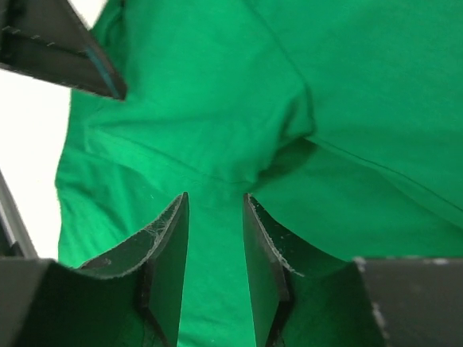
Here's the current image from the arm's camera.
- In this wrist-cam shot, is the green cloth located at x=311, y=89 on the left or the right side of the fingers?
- Right
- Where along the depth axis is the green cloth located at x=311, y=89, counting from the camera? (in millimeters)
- 161 millimeters
